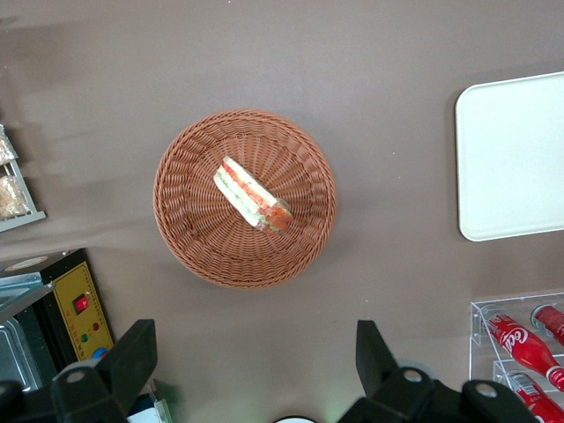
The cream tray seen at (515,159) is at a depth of 57.6 centimetres.
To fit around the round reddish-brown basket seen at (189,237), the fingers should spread 29.3 centimetres.
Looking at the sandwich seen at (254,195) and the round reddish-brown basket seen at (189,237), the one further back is the round reddish-brown basket.
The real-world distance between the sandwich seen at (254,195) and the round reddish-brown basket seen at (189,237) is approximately 17.4 centimetres.
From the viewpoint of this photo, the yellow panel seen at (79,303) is 57.4 centimetres away.
